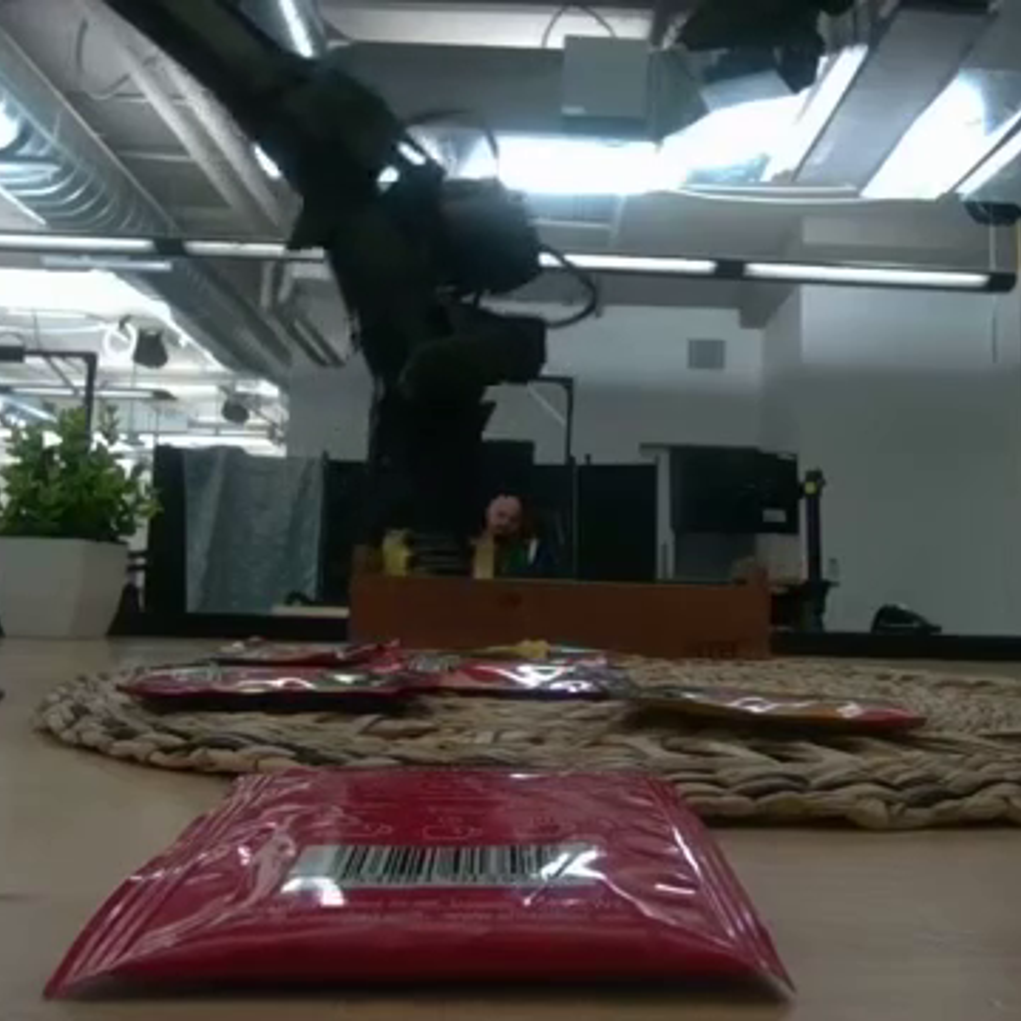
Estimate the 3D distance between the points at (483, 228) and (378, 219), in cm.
6.8
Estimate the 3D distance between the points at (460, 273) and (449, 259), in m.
0.01
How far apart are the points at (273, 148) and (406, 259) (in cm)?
10.7
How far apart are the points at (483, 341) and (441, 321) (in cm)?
8.0
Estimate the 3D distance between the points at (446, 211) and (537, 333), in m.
0.09
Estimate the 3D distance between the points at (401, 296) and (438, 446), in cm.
9.1
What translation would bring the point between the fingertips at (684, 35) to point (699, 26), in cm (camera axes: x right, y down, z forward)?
0.7, -0.1, -0.7
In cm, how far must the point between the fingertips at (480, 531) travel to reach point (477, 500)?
2.0
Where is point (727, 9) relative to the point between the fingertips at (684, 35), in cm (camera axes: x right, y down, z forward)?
2.2, -0.8, -1.3
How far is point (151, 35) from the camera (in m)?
0.53
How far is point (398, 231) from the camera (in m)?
0.56
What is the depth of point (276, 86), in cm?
52.5
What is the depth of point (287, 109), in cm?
52.1
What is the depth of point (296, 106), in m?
0.52
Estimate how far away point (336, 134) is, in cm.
53.2
